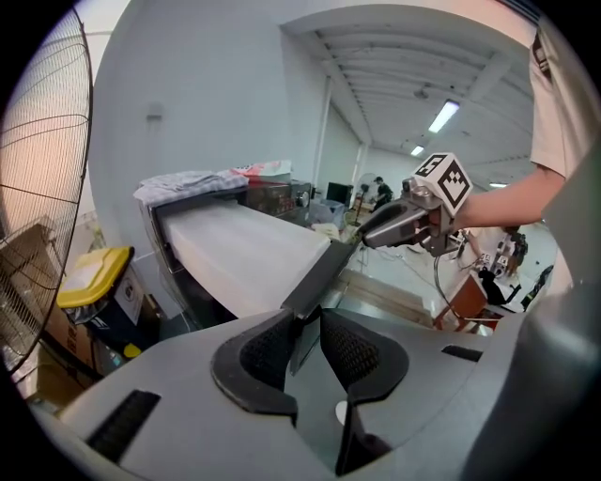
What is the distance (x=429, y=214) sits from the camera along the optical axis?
0.177 meters

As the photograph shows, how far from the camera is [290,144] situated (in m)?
1.427

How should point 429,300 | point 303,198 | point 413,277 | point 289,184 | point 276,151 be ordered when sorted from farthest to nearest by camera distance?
point 413,277 > point 429,300 > point 276,151 > point 303,198 > point 289,184

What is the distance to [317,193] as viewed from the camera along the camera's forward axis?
6.855ft

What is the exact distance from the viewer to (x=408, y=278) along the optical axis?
1974mm

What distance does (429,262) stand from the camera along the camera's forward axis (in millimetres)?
2521

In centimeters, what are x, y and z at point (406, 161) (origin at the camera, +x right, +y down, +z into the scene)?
(351.1, -277.6, 393.8)

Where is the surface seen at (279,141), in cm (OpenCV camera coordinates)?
(-26.2, -102.0, 127.0)

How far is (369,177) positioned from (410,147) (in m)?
2.327

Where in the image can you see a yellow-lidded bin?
(95,281)

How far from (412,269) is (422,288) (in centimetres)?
52.0

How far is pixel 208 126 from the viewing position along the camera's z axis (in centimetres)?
67.6

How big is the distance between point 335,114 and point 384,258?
9.886 feet

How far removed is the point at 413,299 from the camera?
148.6cm

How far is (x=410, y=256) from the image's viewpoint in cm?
265.5

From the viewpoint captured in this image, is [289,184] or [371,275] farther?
[371,275]

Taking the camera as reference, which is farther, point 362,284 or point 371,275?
point 371,275

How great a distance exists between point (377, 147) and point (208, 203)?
5.971m
